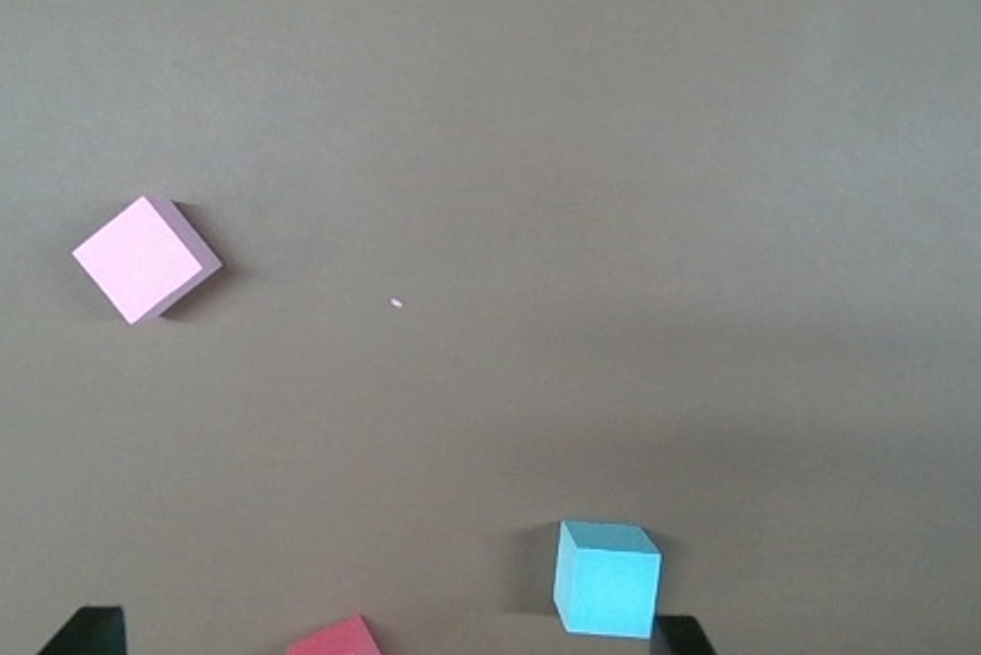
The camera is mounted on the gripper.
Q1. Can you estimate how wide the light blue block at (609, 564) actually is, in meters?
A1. 0.069 m

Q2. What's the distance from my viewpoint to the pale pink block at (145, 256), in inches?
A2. 22.5 in

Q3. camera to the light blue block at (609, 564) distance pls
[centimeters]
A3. 60.6 cm

